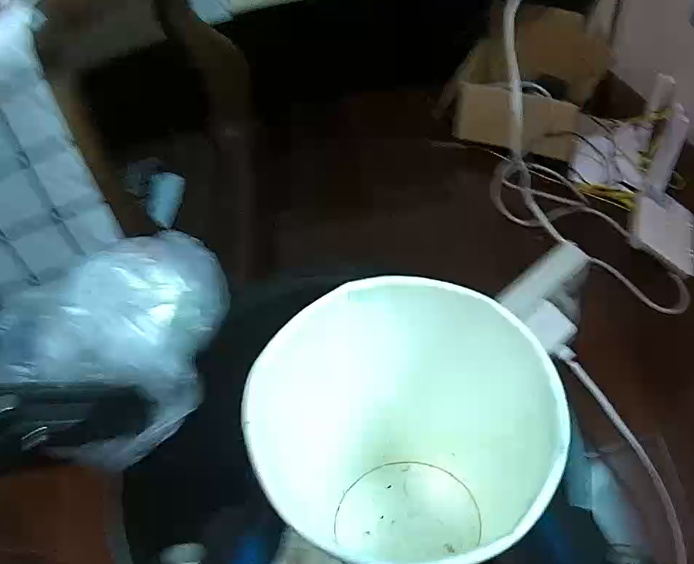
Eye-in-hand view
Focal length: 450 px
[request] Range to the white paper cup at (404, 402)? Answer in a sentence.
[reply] I'd estimate 13.0 cm.
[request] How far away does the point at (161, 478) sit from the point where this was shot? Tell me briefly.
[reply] Close to 23.3 cm.
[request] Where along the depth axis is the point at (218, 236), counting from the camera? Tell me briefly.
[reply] About 54.5 cm.
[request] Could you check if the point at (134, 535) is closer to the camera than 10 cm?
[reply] nope
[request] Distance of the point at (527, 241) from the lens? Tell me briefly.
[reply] About 58.6 cm from the camera.
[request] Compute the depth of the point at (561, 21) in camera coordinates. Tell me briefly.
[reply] About 72.1 cm.
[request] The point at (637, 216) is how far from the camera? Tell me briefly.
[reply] 53.0 cm or so.
